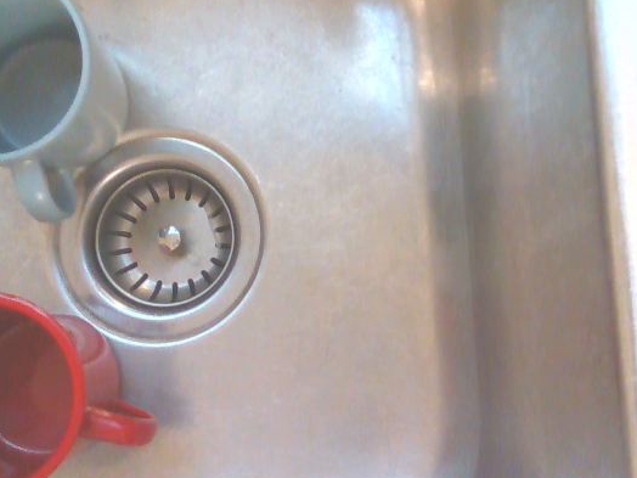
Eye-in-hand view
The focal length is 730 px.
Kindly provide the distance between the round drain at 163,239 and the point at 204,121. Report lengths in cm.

6.7

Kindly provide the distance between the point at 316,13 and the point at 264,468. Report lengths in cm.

24.1

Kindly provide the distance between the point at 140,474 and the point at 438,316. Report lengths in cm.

17.4

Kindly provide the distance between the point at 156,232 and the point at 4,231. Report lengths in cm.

7.7

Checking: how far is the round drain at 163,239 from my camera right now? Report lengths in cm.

39.2

